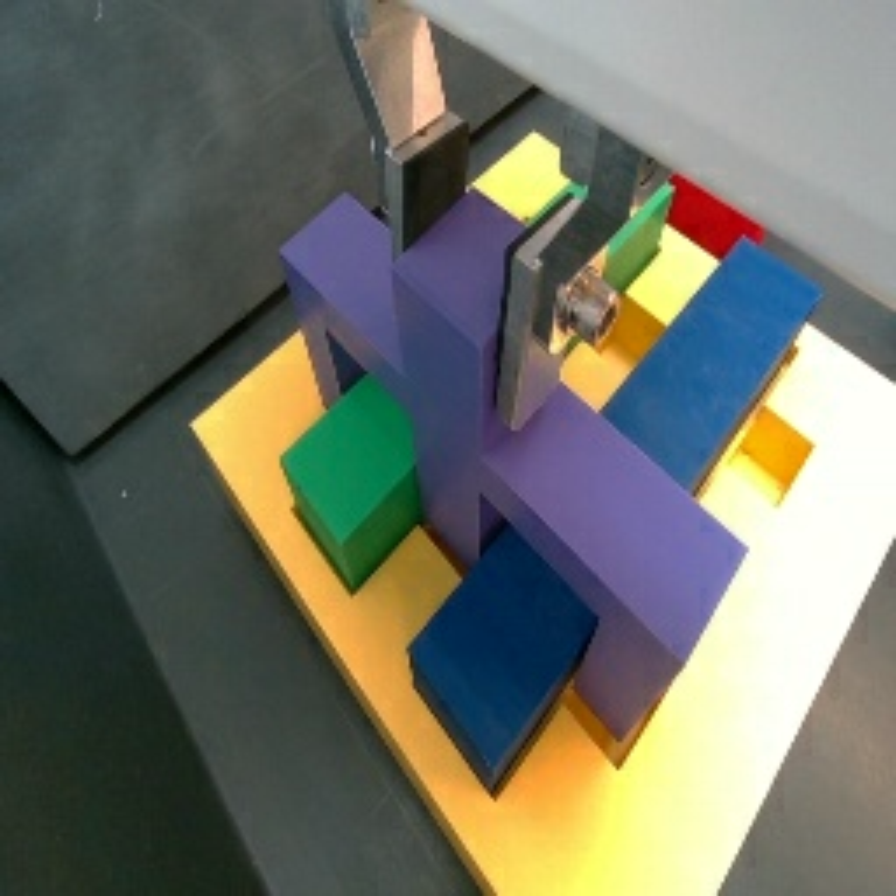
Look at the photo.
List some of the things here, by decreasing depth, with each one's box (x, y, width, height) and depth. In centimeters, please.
1. red block: [668, 175, 95, 84], 34.6 cm
2. yellow board: [472, 133, 98, 91], 30.3 cm
3. yellow board: [564, 228, 154, 182], 26.1 cm
4. green block: [602, 182, 74, 108], 25.1 cm
5. yellow board: [192, 329, 704, 567], 21.4 cm
6. blue block: [602, 238, 217, 252], 20.5 cm
7. green block: [280, 378, 140, 214], 19.3 cm
8. blue block: [410, 528, 188, 263], 16.0 cm

